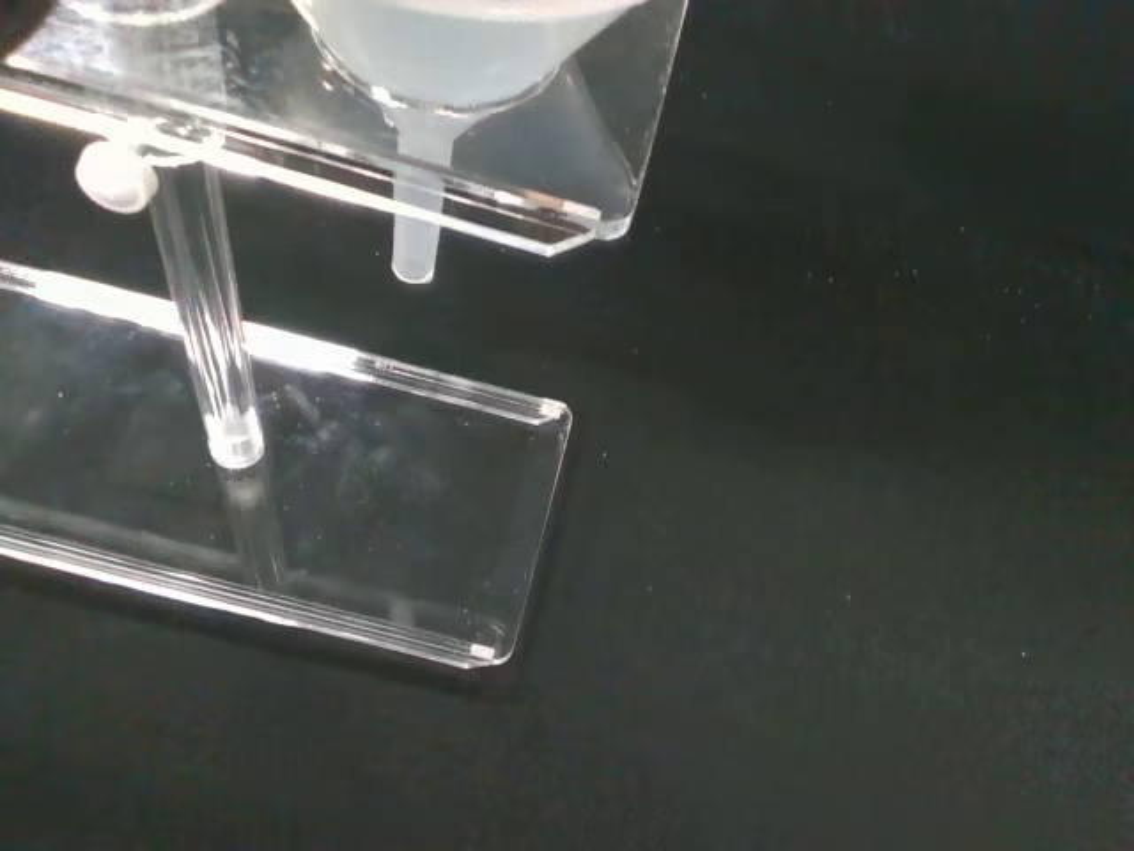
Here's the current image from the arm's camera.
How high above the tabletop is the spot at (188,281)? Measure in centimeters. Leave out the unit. 9.1
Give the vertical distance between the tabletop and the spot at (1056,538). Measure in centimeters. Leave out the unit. 0.0
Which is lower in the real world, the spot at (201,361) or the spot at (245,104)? spot at (201,361)
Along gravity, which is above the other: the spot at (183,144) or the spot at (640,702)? spot at (183,144)
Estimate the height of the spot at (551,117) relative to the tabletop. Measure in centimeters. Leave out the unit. 18.0
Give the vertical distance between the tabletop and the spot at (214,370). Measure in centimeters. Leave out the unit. 5.5
